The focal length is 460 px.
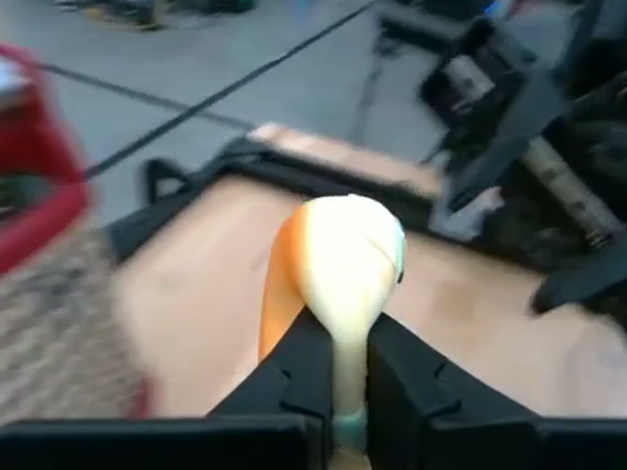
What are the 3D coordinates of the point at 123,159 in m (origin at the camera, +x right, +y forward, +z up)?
(-0.919, 2.182, 0.366)

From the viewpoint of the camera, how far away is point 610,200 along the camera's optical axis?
8.61 inches

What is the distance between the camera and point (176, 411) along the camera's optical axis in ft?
1.13

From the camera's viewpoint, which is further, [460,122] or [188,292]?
[188,292]

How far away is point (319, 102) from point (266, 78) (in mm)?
499

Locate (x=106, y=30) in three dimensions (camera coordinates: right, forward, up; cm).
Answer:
(-167.0, 362.4, 165.1)

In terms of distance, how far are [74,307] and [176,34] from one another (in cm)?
407.5

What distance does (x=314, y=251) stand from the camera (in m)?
0.10

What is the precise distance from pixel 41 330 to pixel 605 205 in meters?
0.27

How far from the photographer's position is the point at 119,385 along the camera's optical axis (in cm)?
28.1

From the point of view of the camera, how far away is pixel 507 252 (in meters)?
0.55

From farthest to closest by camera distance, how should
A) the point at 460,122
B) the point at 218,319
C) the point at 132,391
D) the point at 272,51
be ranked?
the point at 272,51 > the point at 218,319 > the point at 132,391 > the point at 460,122

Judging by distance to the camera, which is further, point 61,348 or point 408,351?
point 61,348

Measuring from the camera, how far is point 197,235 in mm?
508

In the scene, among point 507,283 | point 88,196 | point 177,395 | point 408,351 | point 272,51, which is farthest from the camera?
point 272,51

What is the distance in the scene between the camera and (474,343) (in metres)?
0.45

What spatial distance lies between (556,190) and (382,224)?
6.10 inches

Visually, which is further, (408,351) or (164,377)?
(164,377)

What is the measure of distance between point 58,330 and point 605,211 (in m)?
0.27

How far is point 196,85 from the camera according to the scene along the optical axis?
9.904 ft

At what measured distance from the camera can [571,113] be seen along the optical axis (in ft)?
0.71

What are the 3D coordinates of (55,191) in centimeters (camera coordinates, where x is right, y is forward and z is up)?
(-11.6, 20.1, 1.9)

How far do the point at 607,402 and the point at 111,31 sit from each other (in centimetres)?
412.0
